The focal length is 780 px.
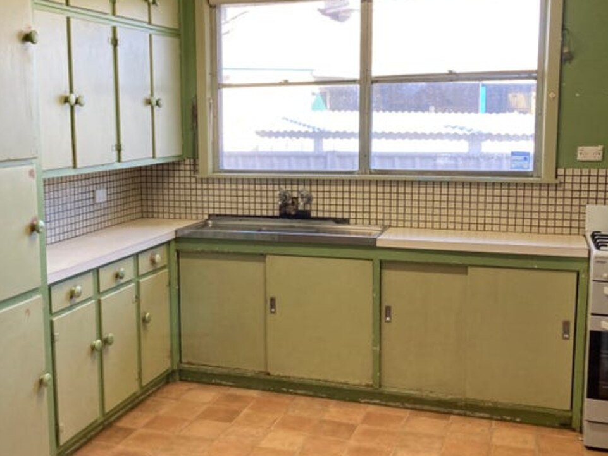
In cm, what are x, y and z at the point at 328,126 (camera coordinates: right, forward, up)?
(14, 458, 60)

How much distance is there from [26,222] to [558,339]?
2542mm

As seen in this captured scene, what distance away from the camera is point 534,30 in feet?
13.7

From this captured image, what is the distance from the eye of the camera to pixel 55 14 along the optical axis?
3.45 metres

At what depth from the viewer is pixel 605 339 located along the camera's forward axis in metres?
3.60

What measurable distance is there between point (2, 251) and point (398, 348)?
6.94 ft

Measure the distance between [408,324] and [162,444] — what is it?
1.39 metres

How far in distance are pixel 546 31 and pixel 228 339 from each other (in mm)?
2398

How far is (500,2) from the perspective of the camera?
4202mm

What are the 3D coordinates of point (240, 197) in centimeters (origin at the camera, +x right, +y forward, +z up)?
(-39, 473, 19)

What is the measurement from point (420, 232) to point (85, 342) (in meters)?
1.86

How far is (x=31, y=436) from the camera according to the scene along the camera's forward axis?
3.11 m

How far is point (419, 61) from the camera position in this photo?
4369 mm

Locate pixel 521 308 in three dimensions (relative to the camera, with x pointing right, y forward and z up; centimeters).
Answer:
(107, 387, -40)

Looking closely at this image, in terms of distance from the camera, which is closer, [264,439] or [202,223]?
[264,439]

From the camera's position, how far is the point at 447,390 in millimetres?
4069

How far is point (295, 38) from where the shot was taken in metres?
4.60

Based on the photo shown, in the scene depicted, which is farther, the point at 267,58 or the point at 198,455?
the point at 267,58

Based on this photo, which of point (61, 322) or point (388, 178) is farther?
point (388, 178)

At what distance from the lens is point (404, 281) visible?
13.3 feet

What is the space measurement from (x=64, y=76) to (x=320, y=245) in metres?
1.55
